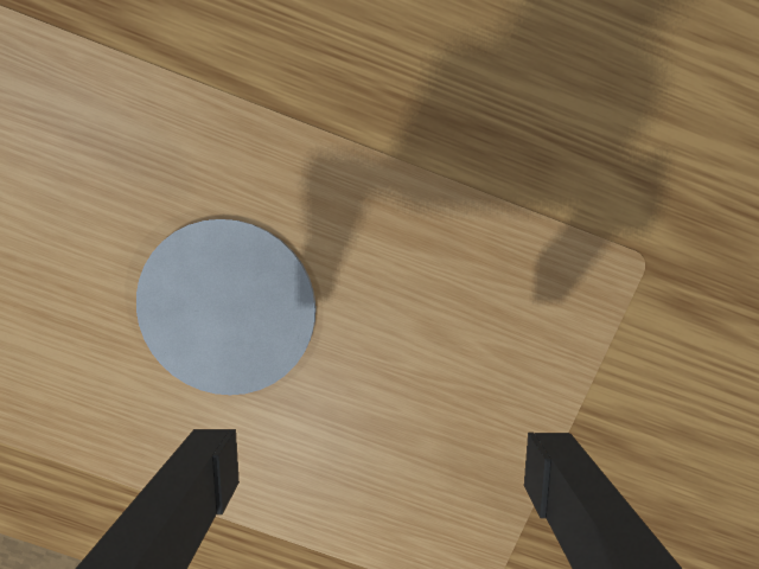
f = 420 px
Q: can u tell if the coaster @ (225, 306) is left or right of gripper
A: left
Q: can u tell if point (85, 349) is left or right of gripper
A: left
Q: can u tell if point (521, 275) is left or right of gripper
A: right
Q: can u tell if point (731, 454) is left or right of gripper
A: right
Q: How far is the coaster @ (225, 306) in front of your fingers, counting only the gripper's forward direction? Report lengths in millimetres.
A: 80 millimetres
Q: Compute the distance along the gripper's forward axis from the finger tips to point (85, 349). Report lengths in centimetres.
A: 8.4 centimetres
